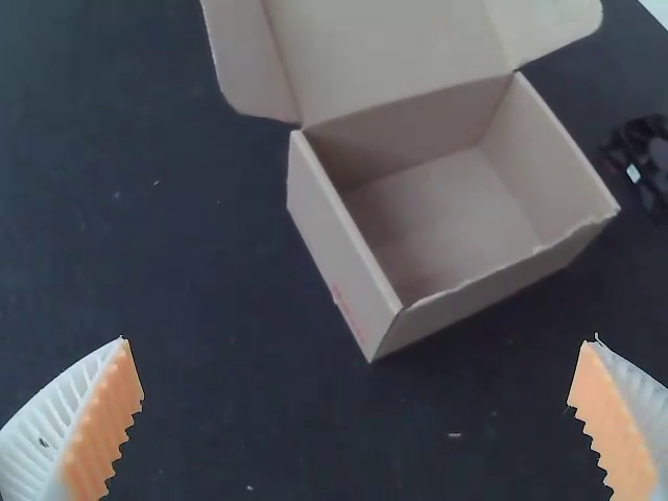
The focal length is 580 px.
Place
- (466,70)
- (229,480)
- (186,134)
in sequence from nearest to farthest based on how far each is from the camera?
1. (229,480)
2. (466,70)
3. (186,134)

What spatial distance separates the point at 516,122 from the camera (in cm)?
39.4

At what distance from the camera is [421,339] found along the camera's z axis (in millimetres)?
375

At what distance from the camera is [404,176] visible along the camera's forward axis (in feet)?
1.405

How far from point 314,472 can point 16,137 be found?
365mm

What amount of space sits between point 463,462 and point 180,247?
0.777ft

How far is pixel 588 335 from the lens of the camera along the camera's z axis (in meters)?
0.395

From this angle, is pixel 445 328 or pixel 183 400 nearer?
pixel 183 400

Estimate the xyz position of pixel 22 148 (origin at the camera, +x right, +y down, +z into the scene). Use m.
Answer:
(-0.284, -0.094, 0.396)

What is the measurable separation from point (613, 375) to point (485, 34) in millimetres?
310

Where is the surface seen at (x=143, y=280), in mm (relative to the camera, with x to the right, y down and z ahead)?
(-146, 13, 365)

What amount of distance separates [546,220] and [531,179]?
1.29 inches

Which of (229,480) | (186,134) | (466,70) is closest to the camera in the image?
(229,480)

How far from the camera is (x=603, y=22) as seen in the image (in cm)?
59.1

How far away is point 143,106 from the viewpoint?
430 mm

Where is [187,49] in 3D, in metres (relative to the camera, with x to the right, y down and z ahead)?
(-0.155, -0.190, 0.465)

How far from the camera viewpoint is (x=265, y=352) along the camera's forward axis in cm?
35.7

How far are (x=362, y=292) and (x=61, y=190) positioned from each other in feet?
0.825

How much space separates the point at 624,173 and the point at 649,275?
10.3cm

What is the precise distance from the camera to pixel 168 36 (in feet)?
1.545

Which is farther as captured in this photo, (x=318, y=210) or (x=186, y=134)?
(x=186, y=134)

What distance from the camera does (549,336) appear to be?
0.390m

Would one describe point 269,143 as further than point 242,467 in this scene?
Yes
